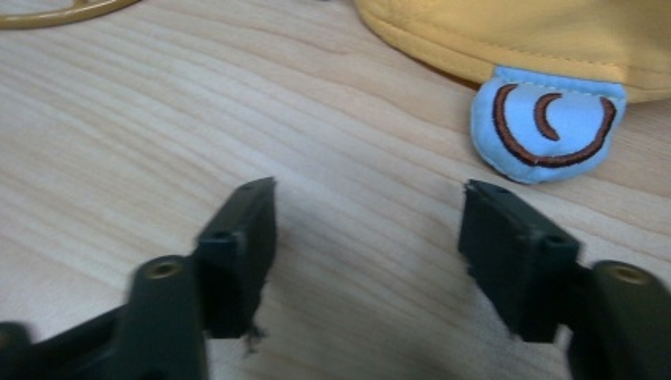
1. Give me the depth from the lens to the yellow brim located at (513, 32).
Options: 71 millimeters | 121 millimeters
121 millimeters
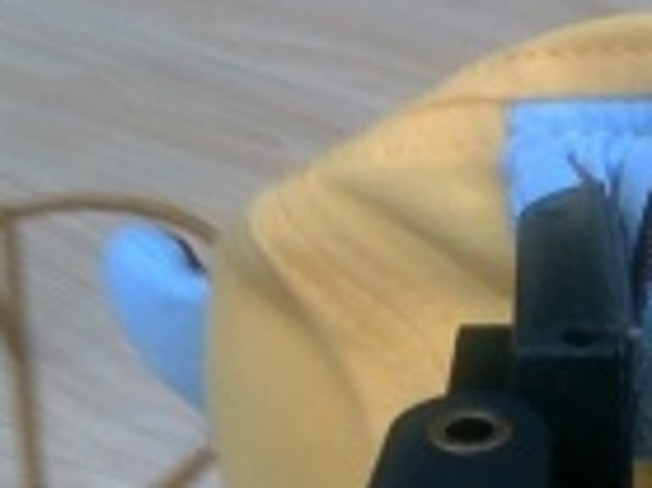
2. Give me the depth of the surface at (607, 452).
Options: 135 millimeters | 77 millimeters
77 millimeters
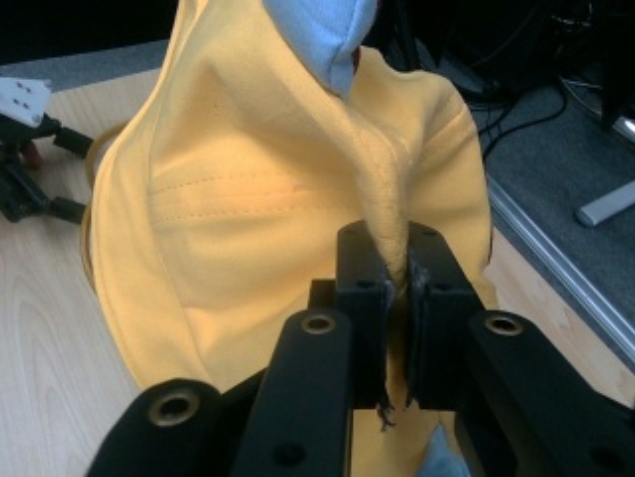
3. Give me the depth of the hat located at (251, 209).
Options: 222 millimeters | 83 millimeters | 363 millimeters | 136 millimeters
136 millimeters
